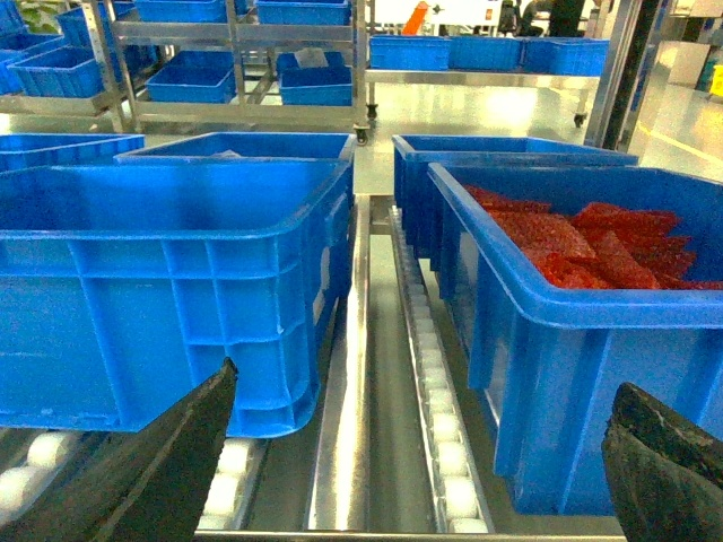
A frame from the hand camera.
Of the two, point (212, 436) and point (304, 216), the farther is point (304, 216).
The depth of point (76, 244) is 11.2 in.
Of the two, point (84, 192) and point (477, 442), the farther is point (84, 192).
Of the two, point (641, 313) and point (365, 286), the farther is point (365, 286).
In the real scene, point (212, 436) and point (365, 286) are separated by 21.8 in, point to point.
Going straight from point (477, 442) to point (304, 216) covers 10.0 in.
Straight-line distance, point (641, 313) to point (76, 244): 12.9 in.
